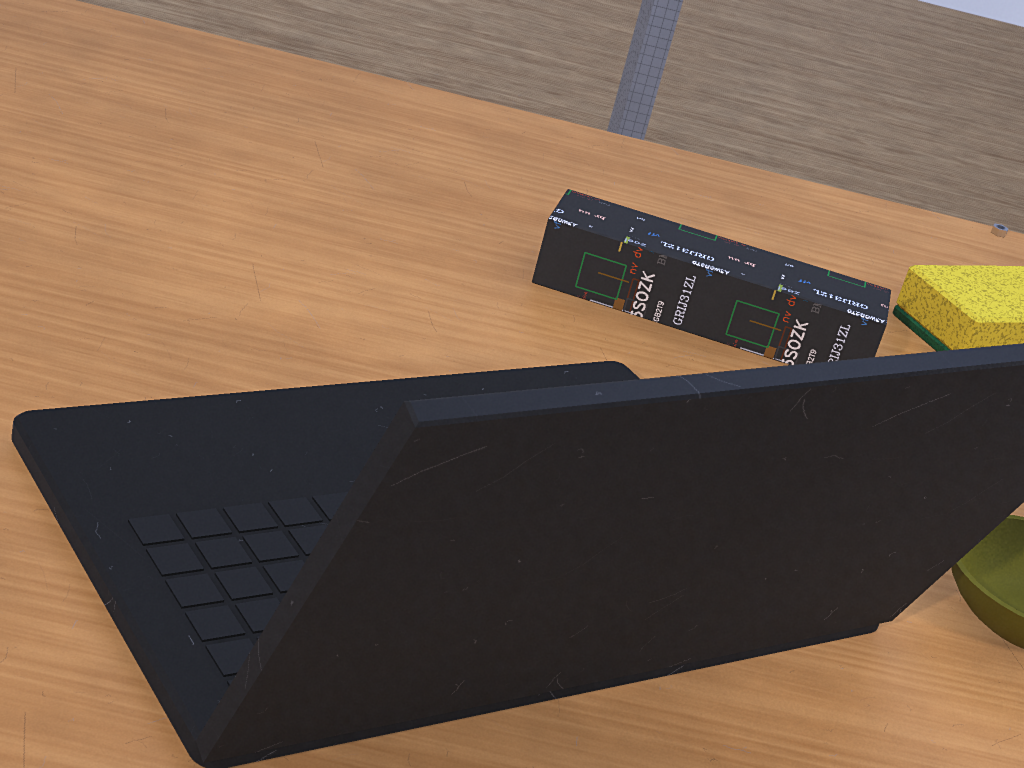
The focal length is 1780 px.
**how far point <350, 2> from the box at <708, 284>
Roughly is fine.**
Around 3.24 m

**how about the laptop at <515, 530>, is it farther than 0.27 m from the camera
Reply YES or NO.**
YES

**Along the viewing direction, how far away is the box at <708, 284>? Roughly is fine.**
Around 0.92 m

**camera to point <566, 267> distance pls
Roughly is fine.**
Around 0.94 m

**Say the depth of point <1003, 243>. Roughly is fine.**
Around 1.17 m

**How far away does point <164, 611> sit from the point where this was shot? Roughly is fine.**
Around 0.62 m

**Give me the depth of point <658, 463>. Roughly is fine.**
Around 0.51 m

